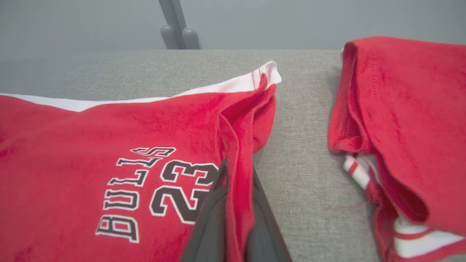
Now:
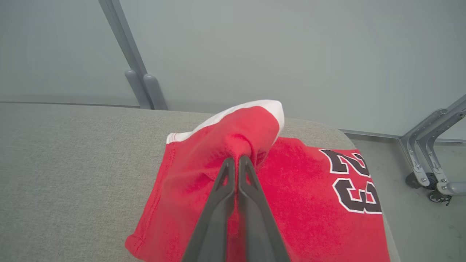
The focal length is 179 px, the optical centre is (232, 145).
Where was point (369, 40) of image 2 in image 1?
out of view
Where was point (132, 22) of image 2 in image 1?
out of view
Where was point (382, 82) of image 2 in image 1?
out of view
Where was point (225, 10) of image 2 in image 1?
out of view
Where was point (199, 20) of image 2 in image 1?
out of view
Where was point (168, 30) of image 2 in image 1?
out of view
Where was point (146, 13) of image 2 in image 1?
out of view
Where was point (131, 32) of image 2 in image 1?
out of view
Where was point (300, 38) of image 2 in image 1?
out of view
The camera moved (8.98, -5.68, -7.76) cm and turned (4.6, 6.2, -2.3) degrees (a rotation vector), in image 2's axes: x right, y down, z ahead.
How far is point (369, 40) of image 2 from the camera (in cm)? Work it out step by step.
Same point in image 1: out of view, so can't triangulate
Estimated depth: about 41.7 cm
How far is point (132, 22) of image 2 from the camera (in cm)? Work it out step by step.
Same point in image 1: out of view, so can't triangulate
Estimated depth: about 44.0 cm
